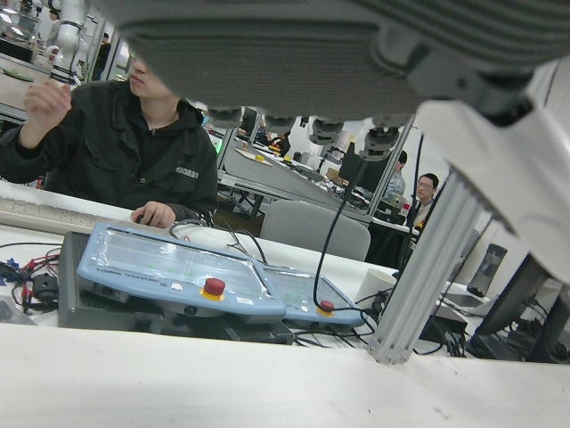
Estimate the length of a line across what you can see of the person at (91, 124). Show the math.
True size ≈ 57.7 cm
Opposite edges: (24, 103), (215, 164)
Size in the image = √((215 - 24)² + (164 - 103)²) = 201 px
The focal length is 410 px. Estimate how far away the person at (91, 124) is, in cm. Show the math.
Distance from the camera = focal length · true size / size in the image = 410 · 57.7 / 201 = 117.7 cm
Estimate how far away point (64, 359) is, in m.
0.38
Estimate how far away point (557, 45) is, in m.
0.07
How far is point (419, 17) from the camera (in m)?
0.07
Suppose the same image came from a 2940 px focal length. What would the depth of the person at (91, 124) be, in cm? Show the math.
Distance from the camera = focal length · true size / size in the image = 2940 · 57.7 / 201 = 844.0 cm
